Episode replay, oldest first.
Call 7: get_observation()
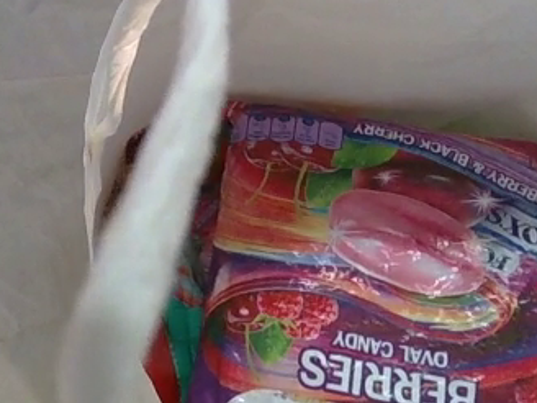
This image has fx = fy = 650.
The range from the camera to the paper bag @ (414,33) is 19.8 cm.
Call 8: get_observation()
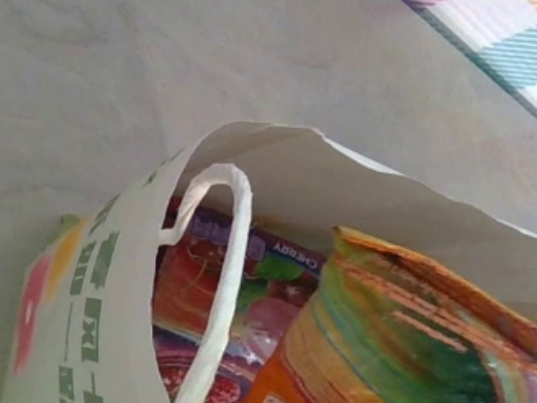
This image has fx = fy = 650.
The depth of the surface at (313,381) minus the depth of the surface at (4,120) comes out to -21.0 cm.
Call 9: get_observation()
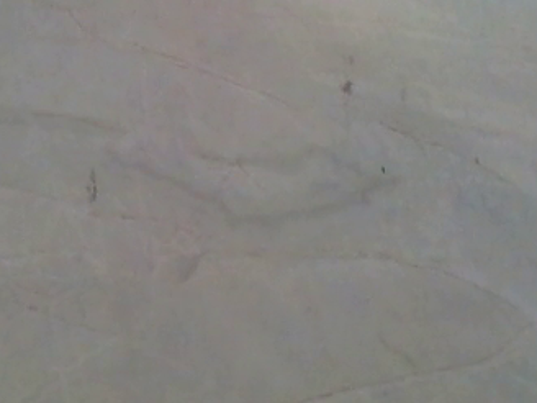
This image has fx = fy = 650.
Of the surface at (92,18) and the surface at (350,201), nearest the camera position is the surface at (350,201).
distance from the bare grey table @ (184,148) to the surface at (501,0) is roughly 19.7 cm
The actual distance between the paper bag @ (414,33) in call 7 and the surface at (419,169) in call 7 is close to 4.9 cm.
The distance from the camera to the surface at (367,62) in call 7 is 21.6 cm.
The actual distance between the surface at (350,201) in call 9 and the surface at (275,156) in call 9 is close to 3.0 cm.
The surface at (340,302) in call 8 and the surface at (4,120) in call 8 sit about 29.4 cm from each other.
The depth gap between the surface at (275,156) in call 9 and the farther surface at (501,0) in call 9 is 10.7 cm.
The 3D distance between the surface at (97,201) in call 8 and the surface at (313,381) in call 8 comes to 28.1 cm.
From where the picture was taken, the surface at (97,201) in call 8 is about 42.6 cm away.
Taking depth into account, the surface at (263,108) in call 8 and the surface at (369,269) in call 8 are 38.1 cm apart.
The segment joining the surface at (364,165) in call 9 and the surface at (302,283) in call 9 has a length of 5.9 cm.
